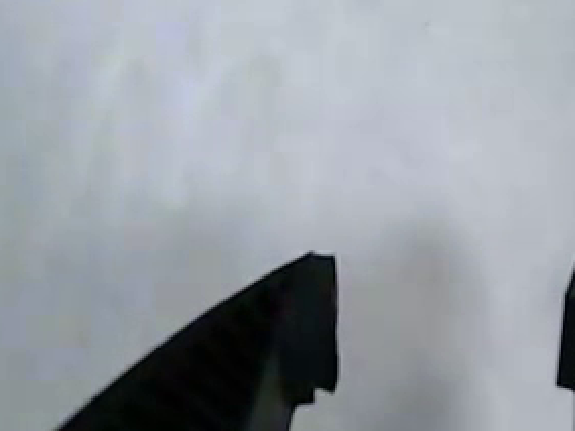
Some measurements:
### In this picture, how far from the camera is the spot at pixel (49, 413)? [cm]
It's roughly 16.2 cm from the lens.

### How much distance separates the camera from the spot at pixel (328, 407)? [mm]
About 152 mm.

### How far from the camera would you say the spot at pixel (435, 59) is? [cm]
I'd say 16.5 cm.

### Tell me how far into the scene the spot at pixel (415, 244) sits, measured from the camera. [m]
The spot at pixel (415, 244) sits about 0.156 m away.

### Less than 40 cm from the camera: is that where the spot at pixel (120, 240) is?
yes

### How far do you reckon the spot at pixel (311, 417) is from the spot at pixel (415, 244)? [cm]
They're about 3.3 cm apart.

